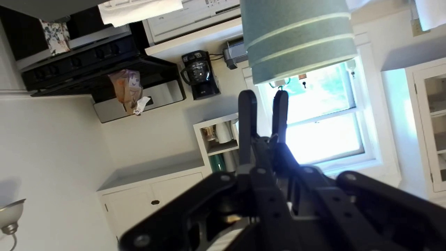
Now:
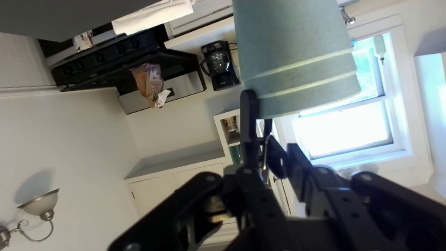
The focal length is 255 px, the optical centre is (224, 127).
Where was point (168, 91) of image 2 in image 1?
[148, 98]
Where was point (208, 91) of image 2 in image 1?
[187, 101]
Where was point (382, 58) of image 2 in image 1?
[352, 72]
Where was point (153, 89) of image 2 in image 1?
[132, 96]
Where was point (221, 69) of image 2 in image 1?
[202, 79]
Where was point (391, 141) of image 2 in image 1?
[363, 151]
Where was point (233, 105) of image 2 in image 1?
[212, 115]
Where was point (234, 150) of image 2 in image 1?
[213, 159]
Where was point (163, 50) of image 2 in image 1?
[143, 56]
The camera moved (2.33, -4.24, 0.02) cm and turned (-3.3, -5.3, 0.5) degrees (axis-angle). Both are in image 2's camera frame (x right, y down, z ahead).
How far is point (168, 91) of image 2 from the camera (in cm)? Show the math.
Match in image 1: (148, 98)
Lens distortion: small
Corrected for the turn = (148, 98) rotated by (3.3, 5.3, -0.5) degrees = (172, 84)
Parallax in y = 84 - 91 = -7 px, too small to triangulate
Depth by eye ~ 181.3 cm
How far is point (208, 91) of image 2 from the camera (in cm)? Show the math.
Match in image 1: (187, 101)
Lens distortion: small
Corrected for the turn = (187, 101) rotated by (3.3, 5.3, -0.5) degrees = (210, 87)
Parallax in y = 87 - 91 = -4 px, too small to triangulate
Depth by eye ~ 226.1 cm
